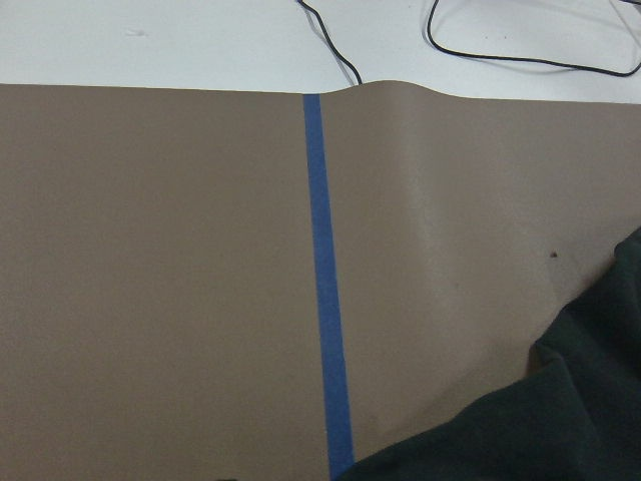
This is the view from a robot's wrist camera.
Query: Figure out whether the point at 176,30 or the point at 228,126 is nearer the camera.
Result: the point at 228,126
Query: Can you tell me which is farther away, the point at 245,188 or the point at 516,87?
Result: the point at 516,87
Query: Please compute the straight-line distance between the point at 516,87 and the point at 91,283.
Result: around 44.2 cm
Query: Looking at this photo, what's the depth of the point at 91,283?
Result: around 21.2 cm
